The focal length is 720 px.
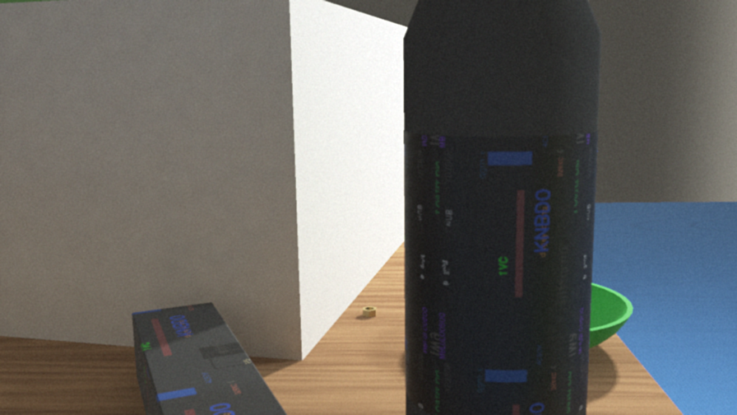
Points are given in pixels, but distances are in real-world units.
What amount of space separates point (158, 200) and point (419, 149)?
9.17 inches

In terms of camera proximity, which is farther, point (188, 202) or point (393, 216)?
point (393, 216)

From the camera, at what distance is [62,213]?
46.5cm

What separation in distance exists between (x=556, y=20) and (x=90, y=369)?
0.340 metres

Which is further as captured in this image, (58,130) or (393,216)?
(393,216)

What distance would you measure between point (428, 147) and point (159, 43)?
0.232 meters

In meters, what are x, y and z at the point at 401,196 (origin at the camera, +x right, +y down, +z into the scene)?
(0.034, -0.011, 0.740)

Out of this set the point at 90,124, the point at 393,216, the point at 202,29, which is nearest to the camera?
the point at 202,29

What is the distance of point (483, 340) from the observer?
0.265 m

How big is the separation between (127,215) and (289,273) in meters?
0.112

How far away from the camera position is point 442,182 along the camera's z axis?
26.2 cm

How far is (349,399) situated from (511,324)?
153 millimetres

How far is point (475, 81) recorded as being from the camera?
249 millimetres

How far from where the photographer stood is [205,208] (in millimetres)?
440

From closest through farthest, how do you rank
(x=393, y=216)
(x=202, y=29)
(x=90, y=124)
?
1. (x=202, y=29)
2. (x=90, y=124)
3. (x=393, y=216)

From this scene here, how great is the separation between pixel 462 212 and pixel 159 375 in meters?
0.163

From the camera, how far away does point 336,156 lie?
1.648 ft

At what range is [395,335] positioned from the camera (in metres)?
0.482

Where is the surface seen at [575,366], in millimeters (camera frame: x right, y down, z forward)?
(79, 61, 276)

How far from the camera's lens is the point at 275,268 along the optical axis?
43.6 cm

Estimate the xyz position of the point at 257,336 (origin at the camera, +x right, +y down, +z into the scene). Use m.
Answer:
(-0.069, 0.080, 0.447)

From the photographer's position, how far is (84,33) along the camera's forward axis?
17.25 inches

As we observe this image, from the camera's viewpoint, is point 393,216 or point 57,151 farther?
point 393,216
